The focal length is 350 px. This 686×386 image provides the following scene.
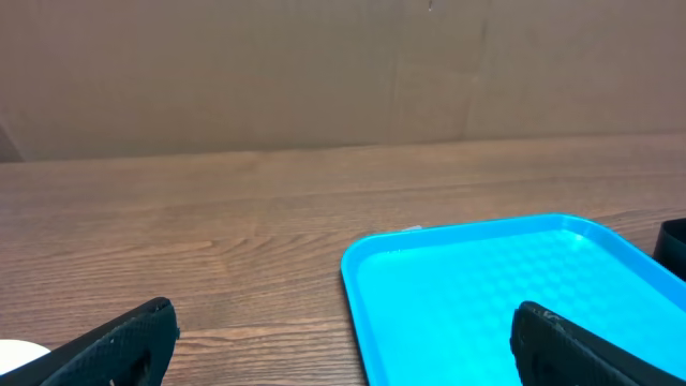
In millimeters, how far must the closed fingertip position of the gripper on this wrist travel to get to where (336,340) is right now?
202

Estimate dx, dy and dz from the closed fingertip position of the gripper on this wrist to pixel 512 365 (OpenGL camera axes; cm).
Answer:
(12.7, -9.4, -16.3)

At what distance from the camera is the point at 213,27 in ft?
1.649

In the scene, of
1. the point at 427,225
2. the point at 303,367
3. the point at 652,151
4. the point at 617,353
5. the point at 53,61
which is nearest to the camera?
the point at 617,353

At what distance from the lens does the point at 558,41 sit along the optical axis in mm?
574

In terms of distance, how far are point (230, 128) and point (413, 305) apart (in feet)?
1.413

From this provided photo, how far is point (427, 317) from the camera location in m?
0.295

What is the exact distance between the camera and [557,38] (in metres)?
0.571

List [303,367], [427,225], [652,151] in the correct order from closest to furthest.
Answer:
[303,367] → [427,225] → [652,151]

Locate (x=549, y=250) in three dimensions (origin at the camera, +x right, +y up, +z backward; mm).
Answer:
(220, -60, -372)

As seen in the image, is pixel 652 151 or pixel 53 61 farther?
pixel 652 151

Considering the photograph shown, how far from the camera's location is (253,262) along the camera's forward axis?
14.09 inches

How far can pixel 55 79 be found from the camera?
1.717ft

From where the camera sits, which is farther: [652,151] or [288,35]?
[652,151]

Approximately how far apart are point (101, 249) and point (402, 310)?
325 mm

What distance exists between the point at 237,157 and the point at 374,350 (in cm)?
41.6

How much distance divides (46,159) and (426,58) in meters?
0.660

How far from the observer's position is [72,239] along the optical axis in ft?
1.275

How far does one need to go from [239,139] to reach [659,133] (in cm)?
81.2

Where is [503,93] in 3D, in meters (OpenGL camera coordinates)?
(0.280, 0.178, -0.611)

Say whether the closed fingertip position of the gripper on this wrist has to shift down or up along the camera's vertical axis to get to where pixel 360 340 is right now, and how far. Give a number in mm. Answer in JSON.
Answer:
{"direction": "down", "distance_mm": 75}

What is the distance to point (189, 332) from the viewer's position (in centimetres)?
28.3

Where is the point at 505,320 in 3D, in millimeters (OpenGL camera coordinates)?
(137, -106, -293)

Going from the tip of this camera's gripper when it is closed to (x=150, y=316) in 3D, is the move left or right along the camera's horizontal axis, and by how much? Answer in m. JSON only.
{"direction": "left", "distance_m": 0.046}

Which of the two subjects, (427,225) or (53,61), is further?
(53,61)

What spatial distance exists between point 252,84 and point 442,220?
1.179ft

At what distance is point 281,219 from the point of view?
1.397 feet
